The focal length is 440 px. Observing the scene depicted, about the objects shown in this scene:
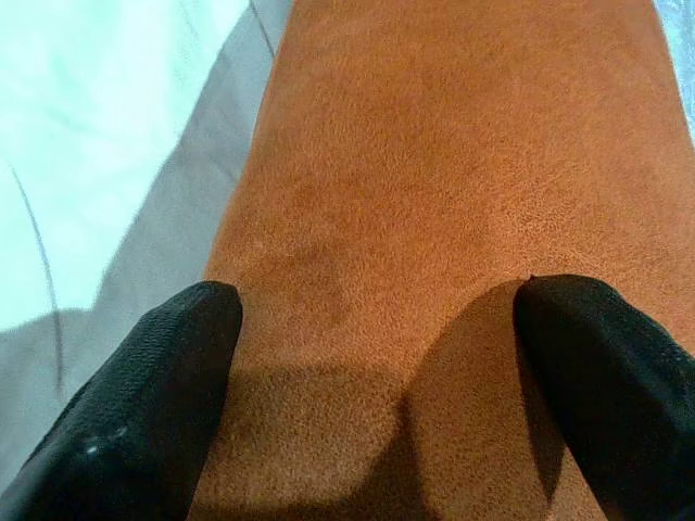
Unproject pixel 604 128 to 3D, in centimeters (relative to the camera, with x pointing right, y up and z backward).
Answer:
(7.3, 3.8, -12.4)

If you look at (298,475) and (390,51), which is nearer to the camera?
(298,475)

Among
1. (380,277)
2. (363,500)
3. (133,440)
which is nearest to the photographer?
(133,440)

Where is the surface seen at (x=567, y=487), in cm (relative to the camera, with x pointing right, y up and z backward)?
(4.0, -4.2, -8.0)

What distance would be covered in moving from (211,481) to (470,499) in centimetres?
4.8

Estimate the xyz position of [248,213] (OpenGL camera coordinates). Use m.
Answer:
(-0.028, 0.013, -0.120)

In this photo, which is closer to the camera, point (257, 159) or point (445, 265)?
point (445, 265)

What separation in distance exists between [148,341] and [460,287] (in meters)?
0.065

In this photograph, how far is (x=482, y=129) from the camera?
116 millimetres

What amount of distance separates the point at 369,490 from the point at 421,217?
0.060 metres

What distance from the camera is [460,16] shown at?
0.436 feet

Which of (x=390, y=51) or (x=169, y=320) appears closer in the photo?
(x=169, y=320)

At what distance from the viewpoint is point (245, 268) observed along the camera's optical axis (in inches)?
4.26

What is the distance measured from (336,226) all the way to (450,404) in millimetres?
49

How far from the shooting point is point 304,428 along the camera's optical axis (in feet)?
0.278

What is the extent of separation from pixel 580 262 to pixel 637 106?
0.064m

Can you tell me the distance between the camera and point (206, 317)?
8.1 centimetres

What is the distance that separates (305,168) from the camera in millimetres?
118

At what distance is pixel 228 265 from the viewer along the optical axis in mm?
112

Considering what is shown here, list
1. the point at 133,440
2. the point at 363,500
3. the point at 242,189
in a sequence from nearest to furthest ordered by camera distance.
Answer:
the point at 133,440, the point at 363,500, the point at 242,189

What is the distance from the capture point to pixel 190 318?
78 millimetres

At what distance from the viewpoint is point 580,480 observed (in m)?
0.081
